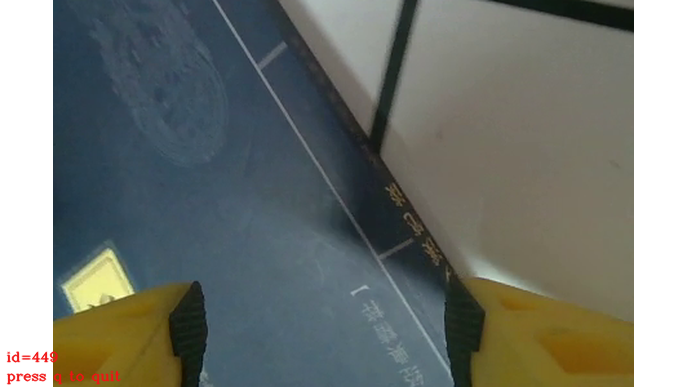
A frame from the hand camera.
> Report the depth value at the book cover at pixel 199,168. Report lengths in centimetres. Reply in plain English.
The camera is 13.2 centimetres from the book cover at pixel 199,168.
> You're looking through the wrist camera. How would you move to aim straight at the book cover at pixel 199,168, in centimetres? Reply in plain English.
Just 3.2 centimetres to the left and 0.2 centimetres up.
